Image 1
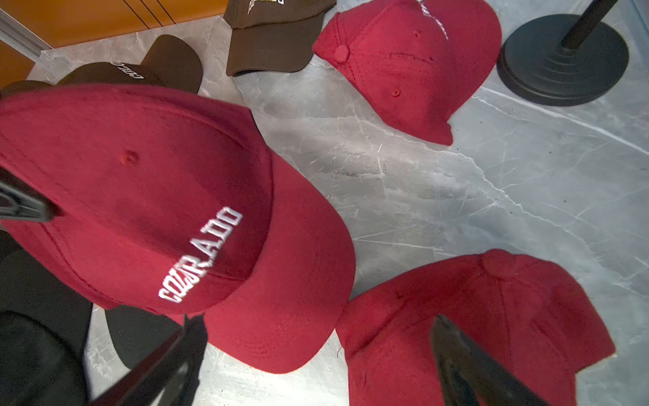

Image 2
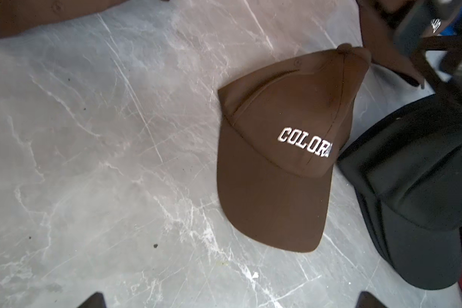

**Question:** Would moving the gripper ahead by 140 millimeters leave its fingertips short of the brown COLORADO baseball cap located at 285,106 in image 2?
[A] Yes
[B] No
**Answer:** A

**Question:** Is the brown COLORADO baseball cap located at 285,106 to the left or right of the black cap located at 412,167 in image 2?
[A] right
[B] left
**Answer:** B

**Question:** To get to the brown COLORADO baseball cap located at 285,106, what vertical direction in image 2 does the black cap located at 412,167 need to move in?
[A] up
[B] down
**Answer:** A

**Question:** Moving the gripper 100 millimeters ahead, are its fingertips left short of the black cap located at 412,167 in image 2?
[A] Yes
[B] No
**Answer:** A

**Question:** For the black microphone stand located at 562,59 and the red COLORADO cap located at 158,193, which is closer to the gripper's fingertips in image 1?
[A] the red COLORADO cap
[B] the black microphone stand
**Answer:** A

